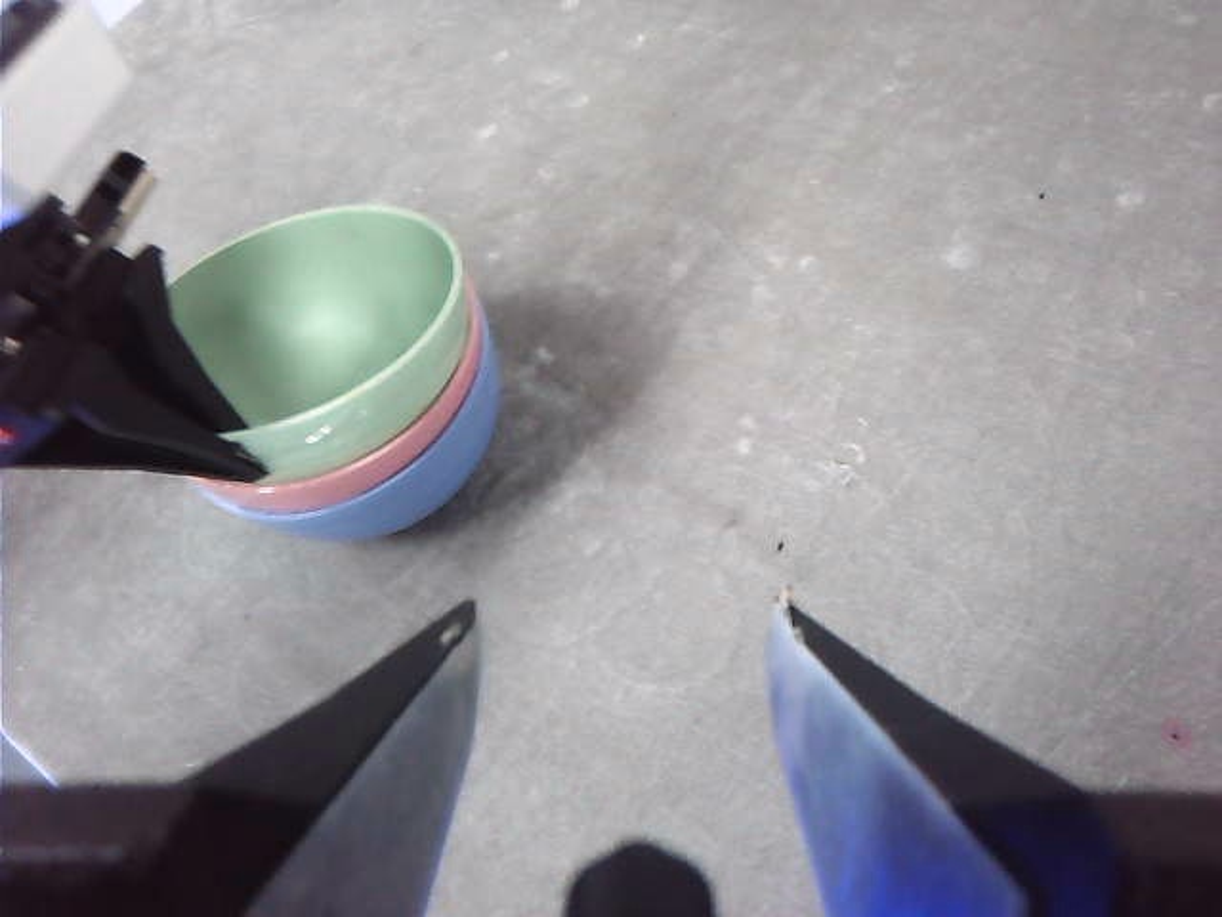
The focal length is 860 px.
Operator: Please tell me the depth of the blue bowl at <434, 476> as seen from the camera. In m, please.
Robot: Approx. 0.358 meters.
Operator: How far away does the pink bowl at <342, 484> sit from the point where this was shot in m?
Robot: Approx. 0.327 meters.
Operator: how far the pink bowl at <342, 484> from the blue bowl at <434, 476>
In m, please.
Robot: Approx. 0.041 meters.
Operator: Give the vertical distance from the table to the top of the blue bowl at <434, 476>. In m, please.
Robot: Approx. 0.073 meters.
